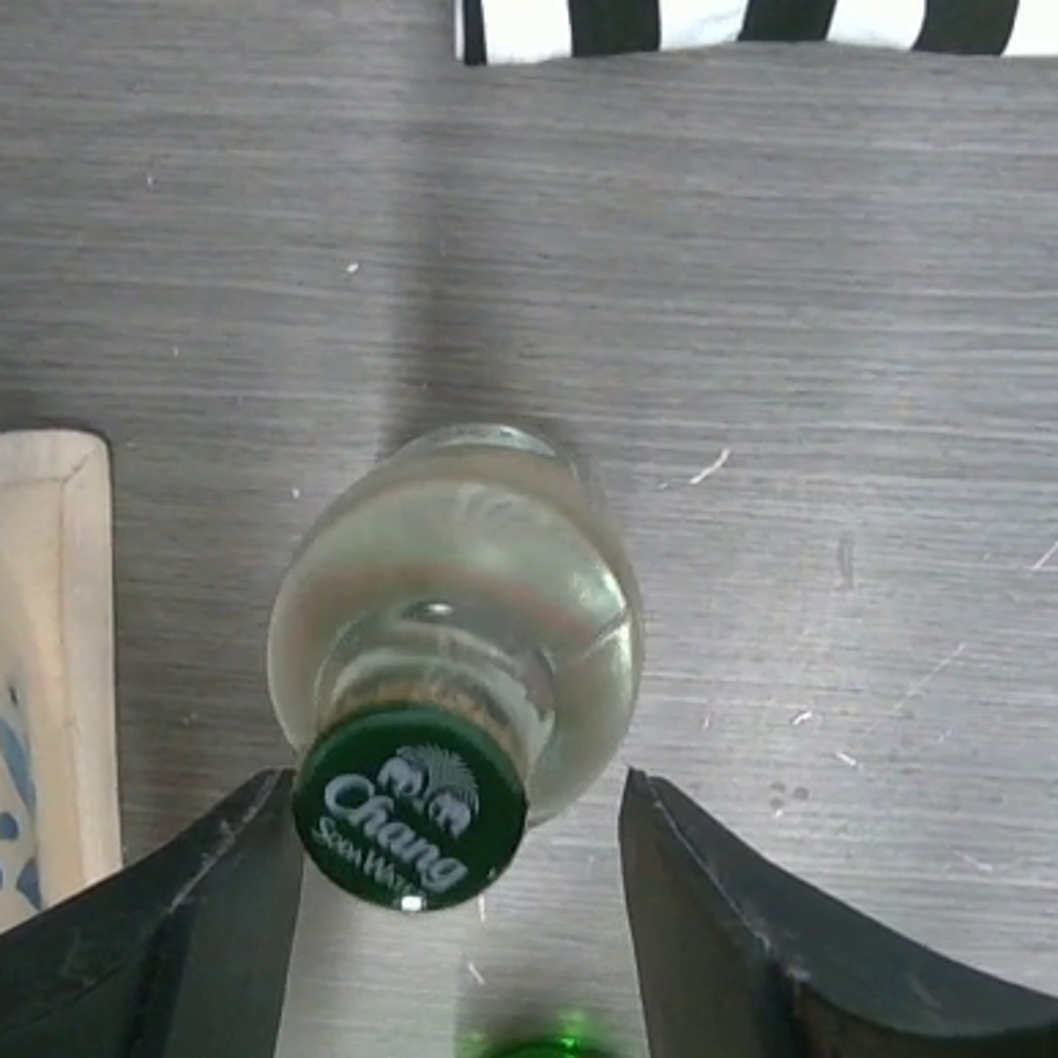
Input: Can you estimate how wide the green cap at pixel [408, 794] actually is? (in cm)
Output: 2.6 cm
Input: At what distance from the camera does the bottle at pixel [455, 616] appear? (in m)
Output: 0.142 m
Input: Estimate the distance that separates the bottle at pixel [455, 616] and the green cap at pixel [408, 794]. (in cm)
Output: 3.0 cm
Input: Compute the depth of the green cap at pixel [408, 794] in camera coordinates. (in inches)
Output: 4.7 in
